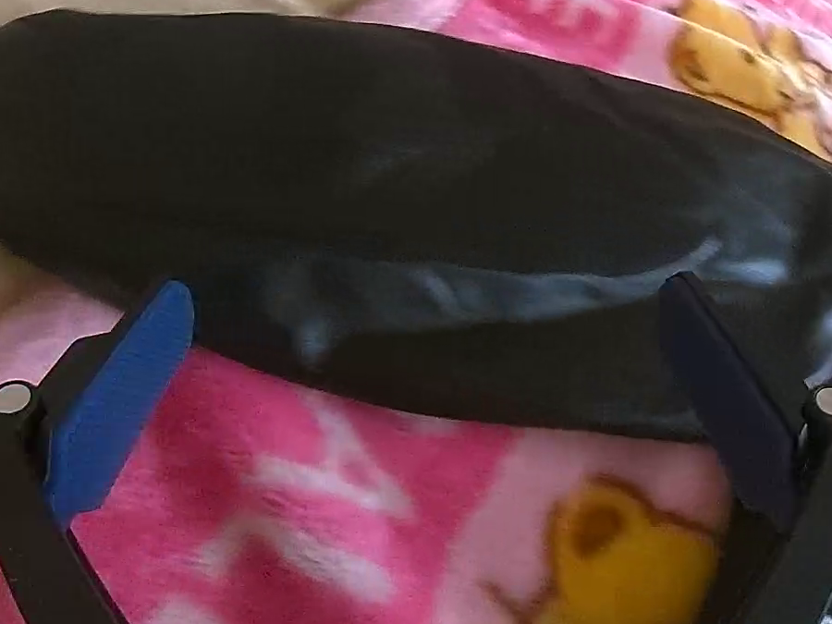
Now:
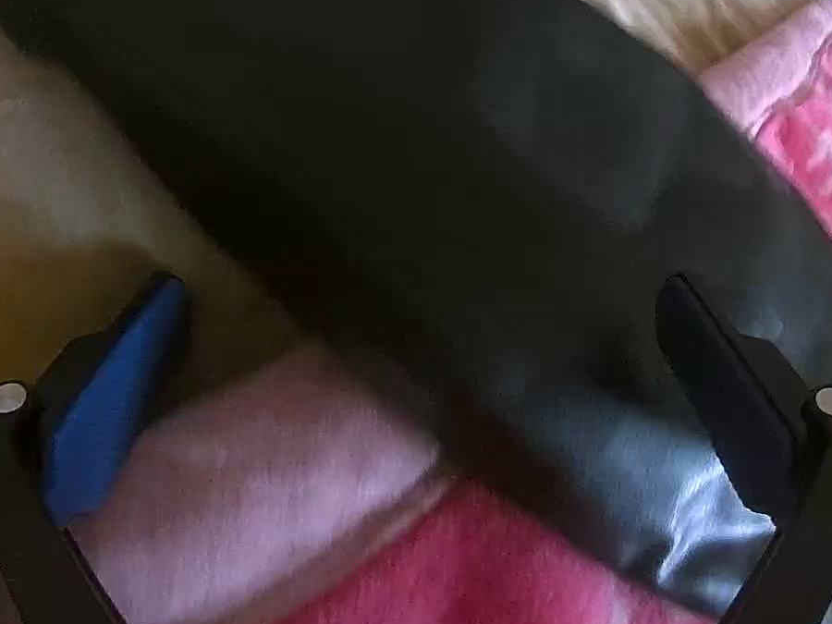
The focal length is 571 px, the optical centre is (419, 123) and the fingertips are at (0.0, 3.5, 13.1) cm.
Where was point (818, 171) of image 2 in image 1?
[549, 10]
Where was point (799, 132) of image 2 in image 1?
out of view
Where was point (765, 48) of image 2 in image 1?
out of view
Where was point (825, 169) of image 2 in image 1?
[557, 4]
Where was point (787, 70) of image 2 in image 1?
out of view
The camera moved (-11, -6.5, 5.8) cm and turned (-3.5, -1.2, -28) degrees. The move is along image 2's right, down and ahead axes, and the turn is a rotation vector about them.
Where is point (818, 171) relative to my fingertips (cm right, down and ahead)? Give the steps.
Same point in image 1: (549, 10)
Lens distortion: too large to triangulate
Depth ≈ 25.2 cm
Right of the camera ≈ 21.6 cm
Down from the camera ≈ 2.6 cm
From the fingertips = (right, down, depth) - fingertips = (21.6, 2.6, 25.2) - (0.0, 3.5, 13.1) = (21.6, -0.9, 12.1) cm
Between the fingers? no
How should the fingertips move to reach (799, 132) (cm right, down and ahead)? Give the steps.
Same point in image 1: out of view, so can't triangulate
Depth ≈ 25.6 cm
Right of the camera ≈ 20.3 cm
Down from the camera ≈ 0.5 cm
From the fingertips = (right, down, depth) - fingertips = (20.3, 0.5, 25.6) - (0.0, 3.5, 13.1) = (20.3, -3.0, 12.5) cm
Between the fingers? no
